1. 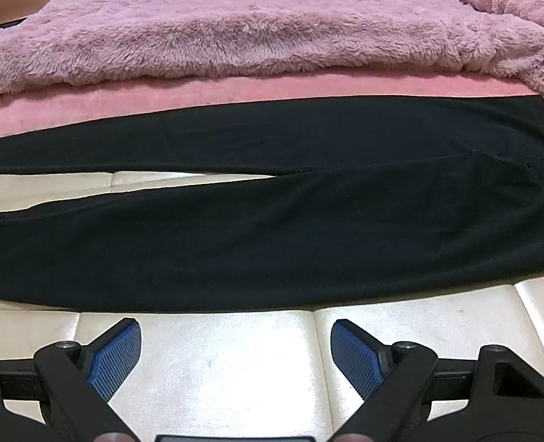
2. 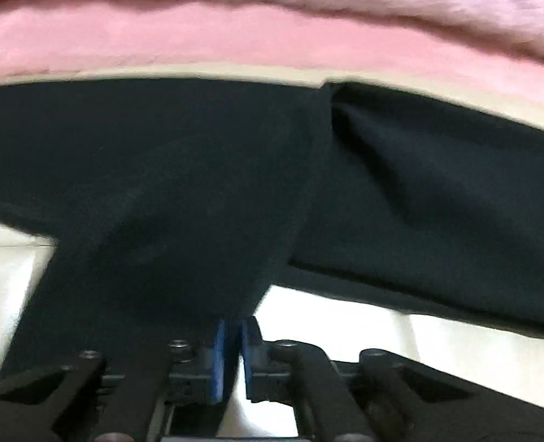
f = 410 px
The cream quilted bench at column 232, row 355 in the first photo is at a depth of 30.2 cm.
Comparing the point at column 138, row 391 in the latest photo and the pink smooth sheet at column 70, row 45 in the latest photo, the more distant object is the pink smooth sheet at column 70, row 45 in the latest photo.
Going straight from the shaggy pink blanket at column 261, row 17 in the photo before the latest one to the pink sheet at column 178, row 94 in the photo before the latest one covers 18.4 cm.
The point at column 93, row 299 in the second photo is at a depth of 18.2 cm.
